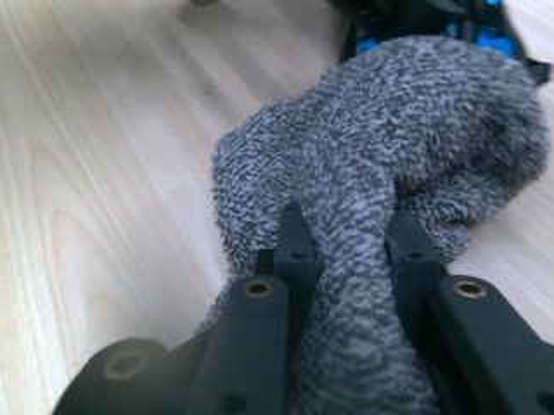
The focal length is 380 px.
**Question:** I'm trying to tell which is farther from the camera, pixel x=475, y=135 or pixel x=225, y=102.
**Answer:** pixel x=225, y=102

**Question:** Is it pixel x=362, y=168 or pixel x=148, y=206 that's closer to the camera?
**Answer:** pixel x=362, y=168

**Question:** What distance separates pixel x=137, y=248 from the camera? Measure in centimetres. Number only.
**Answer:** 14.6

